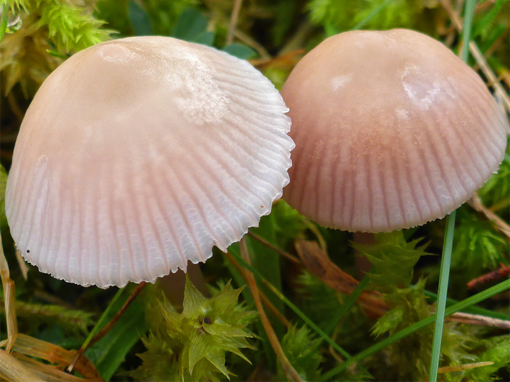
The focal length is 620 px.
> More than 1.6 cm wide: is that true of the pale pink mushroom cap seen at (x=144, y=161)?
yes
